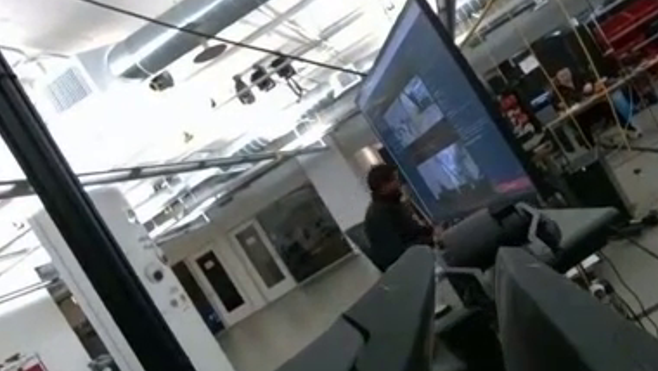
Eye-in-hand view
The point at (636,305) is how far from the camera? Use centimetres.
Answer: Approximately 274.0 centimetres.
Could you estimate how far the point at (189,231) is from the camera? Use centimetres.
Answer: Approximately 513.5 centimetres.
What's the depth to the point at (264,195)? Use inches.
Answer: Approximately 199.5 inches.
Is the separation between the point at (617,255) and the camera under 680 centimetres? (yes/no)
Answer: Yes.
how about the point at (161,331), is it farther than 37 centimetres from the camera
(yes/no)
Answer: Yes.
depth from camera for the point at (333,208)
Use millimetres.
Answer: Approximately 4979 millimetres.
